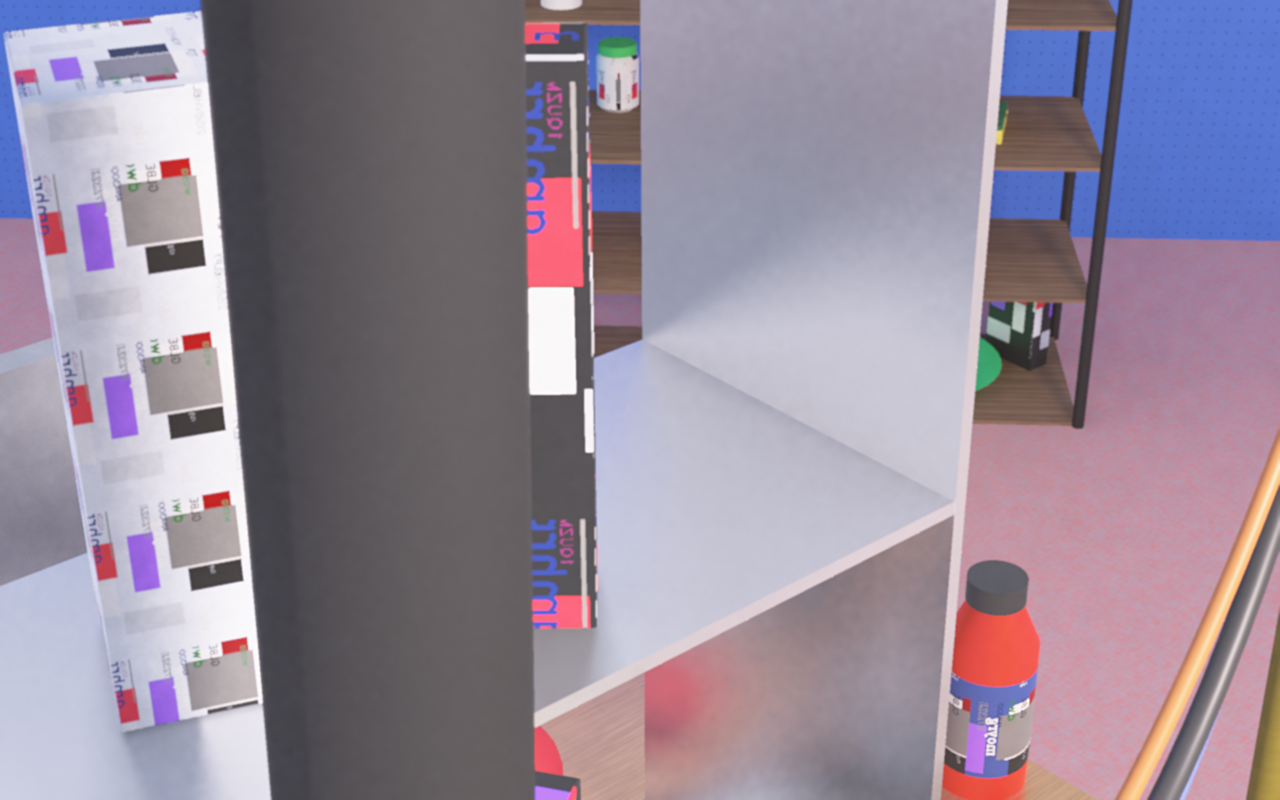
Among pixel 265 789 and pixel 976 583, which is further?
pixel 976 583

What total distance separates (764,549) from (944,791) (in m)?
0.356

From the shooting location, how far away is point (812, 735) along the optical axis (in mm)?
852

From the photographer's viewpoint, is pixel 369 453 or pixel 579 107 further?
pixel 579 107

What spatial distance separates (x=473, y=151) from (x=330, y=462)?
74mm

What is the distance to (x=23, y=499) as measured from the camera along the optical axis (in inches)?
41.03

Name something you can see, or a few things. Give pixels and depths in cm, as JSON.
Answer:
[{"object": "bottle", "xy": [991, 685], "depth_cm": 97.3}]

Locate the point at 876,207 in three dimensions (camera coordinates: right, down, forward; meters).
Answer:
(0.086, -0.070, 0.720)

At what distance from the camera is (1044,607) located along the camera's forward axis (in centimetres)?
242.7

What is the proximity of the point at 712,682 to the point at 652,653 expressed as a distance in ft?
0.824

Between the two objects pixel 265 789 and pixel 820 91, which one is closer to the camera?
pixel 265 789

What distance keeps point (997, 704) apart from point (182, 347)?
21.22 inches

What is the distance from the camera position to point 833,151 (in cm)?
72.8

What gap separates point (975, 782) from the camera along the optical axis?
3.288ft

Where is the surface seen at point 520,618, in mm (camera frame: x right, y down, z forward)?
(-28, 50, 459)

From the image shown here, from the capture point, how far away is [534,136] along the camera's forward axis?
1.912ft

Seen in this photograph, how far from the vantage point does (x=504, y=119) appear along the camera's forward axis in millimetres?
402

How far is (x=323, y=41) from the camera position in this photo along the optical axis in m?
0.375
